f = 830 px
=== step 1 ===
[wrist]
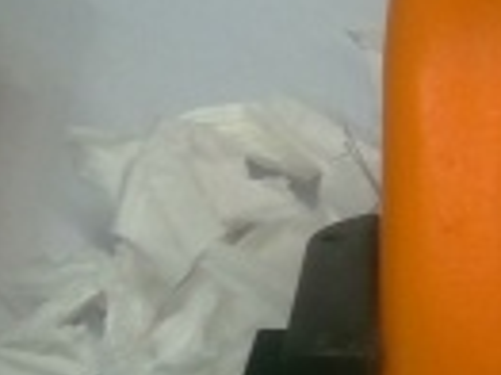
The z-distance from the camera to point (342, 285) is 0.089 meters.
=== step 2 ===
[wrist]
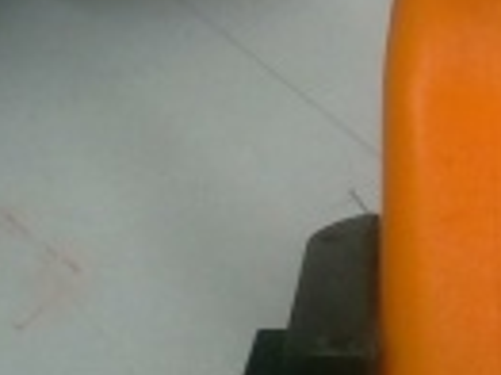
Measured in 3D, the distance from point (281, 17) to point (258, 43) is 0.014 meters.
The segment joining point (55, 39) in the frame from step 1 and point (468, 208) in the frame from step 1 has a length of 0.237 meters.
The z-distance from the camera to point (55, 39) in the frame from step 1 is 0.296 meters.
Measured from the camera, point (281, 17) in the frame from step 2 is 0.293 meters away.
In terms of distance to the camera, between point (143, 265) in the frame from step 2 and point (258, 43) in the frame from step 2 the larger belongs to point (258, 43) in the frame from step 2.
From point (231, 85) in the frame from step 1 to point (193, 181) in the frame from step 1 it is 0.077 meters.
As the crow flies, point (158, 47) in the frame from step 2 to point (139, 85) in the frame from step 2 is 0.018 meters.
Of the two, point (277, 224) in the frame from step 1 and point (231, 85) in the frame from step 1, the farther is point (231, 85) in the frame from step 1.
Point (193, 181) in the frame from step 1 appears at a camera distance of 0.197 meters.
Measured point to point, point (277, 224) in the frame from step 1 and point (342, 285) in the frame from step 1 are 0.106 meters apart.
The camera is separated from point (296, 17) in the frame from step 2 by 0.290 meters.
